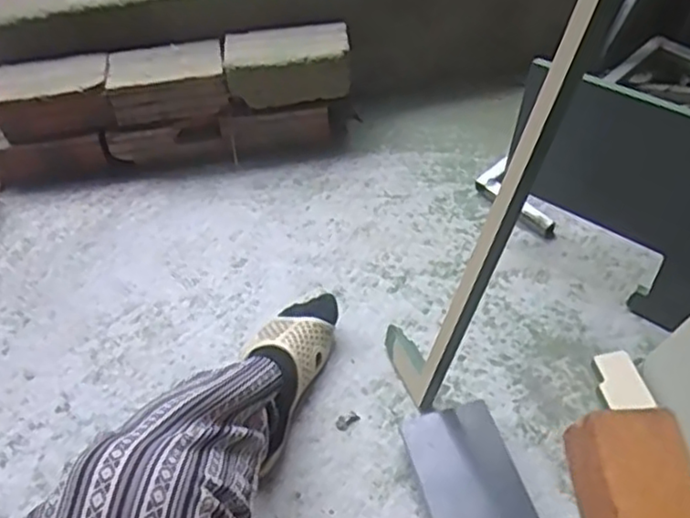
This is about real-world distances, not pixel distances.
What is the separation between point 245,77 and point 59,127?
29.7 cm

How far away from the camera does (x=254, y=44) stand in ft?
3.43

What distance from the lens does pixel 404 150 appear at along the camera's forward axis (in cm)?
109.3

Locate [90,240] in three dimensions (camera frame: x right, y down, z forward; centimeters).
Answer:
(-36.9, -2.7, 100.4)

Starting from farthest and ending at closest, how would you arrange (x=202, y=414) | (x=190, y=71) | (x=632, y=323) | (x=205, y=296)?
(x=190, y=71), (x=205, y=296), (x=632, y=323), (x=202, y=414)

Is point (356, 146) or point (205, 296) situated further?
point (356, 146)

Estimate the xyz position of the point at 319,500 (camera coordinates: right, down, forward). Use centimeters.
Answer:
(-2.6, 25.1, 71.8)

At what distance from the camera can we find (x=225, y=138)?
107.8 centimetres

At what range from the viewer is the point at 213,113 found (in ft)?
3.47

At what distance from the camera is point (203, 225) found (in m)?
1.01

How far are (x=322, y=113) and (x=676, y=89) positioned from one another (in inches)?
22.28

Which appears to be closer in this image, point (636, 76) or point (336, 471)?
point (336, 471)

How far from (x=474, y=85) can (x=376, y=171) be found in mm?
256

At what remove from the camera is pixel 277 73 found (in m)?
1.03

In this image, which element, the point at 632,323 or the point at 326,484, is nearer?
the point at 326,484

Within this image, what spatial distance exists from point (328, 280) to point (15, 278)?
0.44 meters

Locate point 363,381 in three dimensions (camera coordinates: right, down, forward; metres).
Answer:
(0.022, 0.144, 0.811)

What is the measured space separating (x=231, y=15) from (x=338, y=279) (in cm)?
45.6

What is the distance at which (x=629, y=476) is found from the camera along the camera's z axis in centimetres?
36.0

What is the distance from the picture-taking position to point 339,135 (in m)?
1.15

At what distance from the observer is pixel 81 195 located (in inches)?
42.09

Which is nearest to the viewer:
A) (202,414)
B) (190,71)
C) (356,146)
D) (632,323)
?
(202,414)

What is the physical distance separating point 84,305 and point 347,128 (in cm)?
50.8
